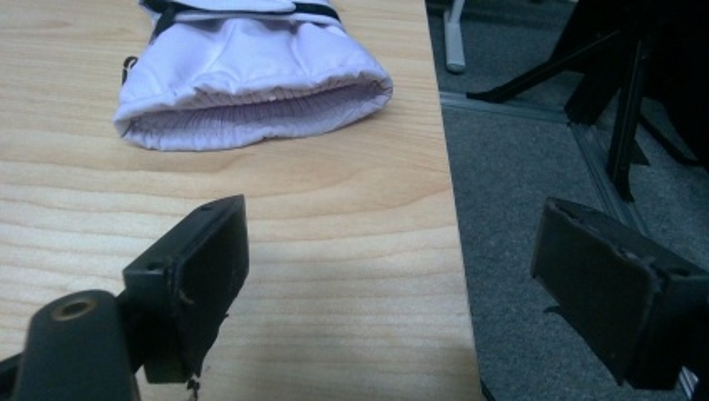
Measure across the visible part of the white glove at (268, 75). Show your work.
Real size ~ 11.0 cm
Edge pixels: (127, 75), (387, 75)
Size in the image = 387 - 127 = 260 px
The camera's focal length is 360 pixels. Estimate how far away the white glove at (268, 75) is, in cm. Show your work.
Distance = focal length * real size / size in the image = 360 * 11.0 / 260 = 15.2 cm
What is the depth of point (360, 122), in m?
0.181
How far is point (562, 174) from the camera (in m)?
1.071
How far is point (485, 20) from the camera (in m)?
1.690
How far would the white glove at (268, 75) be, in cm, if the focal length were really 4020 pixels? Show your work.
Distance = focal length * real size / size in the image = 4020 * 11.0 / 260 = 170.1 cm
